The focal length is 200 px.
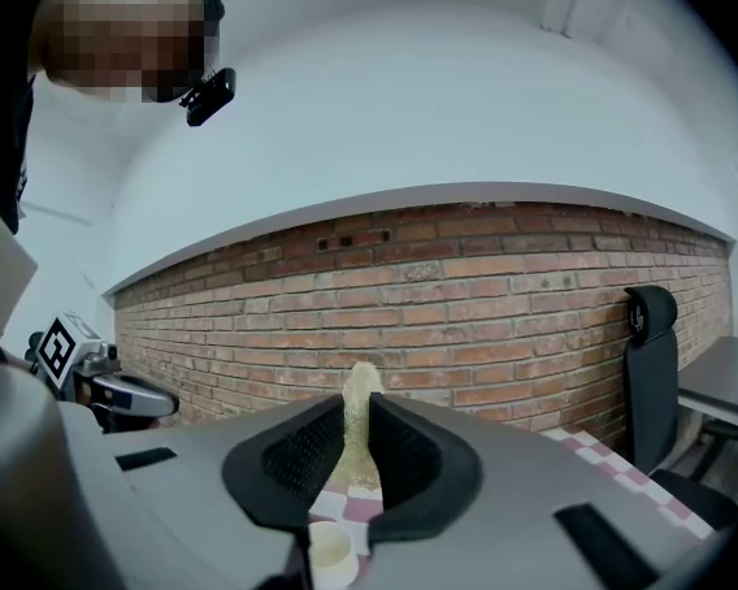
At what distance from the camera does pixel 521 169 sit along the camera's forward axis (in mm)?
370

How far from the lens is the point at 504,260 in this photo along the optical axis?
1.640ft

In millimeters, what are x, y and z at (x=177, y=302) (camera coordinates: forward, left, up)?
(747, 971, -34)

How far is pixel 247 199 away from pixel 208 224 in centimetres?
18.8

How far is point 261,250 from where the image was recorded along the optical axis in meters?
0.652

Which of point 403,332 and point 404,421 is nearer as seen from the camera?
point 404,421

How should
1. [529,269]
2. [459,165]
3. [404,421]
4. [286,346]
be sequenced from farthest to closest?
[286,346] → [529,269] → [459,165] → [404,421]

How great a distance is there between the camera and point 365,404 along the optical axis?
108 millimetres

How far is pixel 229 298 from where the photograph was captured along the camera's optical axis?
0.666 meters

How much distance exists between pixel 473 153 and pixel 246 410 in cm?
109.5

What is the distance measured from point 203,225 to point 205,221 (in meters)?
0.018

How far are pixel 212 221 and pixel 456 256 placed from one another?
788 millimetres

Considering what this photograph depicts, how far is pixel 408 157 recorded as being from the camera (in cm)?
42.5

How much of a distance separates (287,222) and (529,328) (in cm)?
76.4

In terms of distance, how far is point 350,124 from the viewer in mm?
465

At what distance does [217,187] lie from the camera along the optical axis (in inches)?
21.39

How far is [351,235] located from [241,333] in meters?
0.535

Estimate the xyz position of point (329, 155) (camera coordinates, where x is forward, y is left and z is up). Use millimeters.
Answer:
(467, 104, 383)

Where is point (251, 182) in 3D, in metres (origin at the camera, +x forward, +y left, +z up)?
(0.511, 0.366, 0.358)

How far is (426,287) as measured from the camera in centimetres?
53.5

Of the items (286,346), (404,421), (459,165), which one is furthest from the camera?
(286,346)

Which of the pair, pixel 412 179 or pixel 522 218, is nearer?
pixel 412 179

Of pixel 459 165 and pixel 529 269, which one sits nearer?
pixel 459 165
